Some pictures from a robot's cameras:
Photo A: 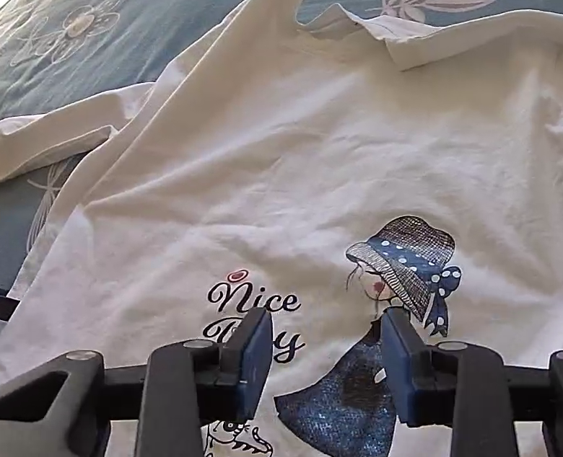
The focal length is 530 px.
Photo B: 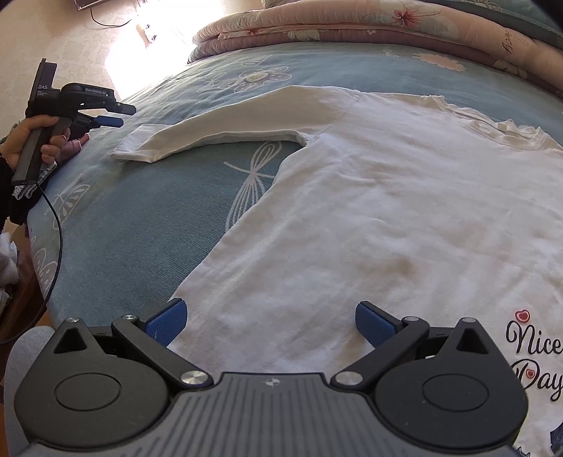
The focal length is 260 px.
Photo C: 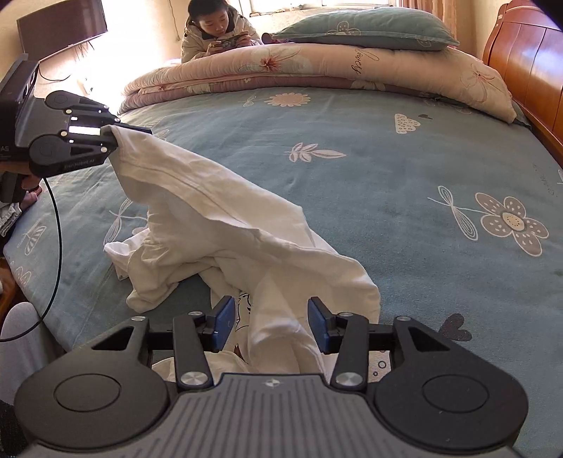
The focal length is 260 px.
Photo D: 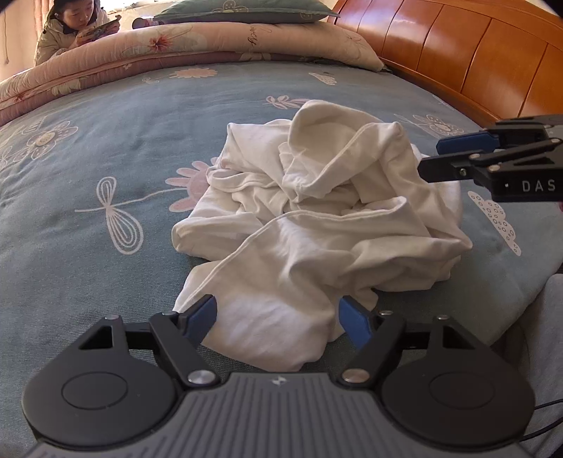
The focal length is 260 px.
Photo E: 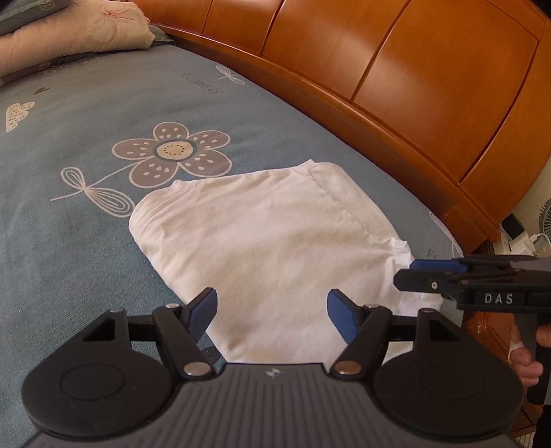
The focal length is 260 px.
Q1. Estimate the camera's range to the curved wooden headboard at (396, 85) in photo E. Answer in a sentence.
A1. That's 14.6 inches.

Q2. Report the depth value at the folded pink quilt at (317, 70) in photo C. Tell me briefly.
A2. 30.2 inches.

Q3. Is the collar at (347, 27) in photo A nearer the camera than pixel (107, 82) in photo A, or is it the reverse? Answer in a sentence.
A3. The collar at (347, 27) in photo A is closer.

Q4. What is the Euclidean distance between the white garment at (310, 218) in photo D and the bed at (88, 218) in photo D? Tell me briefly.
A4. Just about 8.8 inches.

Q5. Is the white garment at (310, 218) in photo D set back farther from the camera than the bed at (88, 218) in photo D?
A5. No.

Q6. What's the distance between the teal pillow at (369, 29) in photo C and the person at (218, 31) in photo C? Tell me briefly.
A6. Straight line: 29.2 inches.

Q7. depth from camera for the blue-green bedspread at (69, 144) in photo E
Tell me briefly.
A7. Somewhere near 9.9 inches.

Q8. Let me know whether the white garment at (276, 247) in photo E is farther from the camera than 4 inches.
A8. Yes.

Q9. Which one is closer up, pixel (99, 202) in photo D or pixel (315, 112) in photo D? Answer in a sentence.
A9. Pixel (315, 112) in photo D is the nearer one.

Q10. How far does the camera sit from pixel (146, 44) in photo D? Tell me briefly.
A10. Looks like 23.6 inches.

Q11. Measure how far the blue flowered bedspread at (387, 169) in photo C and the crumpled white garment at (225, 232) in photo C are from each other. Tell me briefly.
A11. Roughly 13.8 inches.

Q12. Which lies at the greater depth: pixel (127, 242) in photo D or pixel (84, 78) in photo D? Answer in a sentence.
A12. My answer is pixel (84, 78) in photo D.

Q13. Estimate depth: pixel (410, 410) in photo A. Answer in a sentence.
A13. Pixel (410, 410) in photo A sits about 3.7 inches away.

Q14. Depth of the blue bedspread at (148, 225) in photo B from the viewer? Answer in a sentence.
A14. It's 10.0 inches away.

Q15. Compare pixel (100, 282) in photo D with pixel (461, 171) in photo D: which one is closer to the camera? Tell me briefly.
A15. Pixel (461, 171) in photo D, it seems.

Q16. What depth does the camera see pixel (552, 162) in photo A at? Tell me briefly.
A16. Somewhere near 11.7 inches.

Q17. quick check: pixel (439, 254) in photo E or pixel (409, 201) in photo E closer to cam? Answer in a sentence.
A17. Pixel (439, 254) in photo E is nearer the lens.

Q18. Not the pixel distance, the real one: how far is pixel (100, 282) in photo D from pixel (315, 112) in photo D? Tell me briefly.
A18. ~8.8 inches

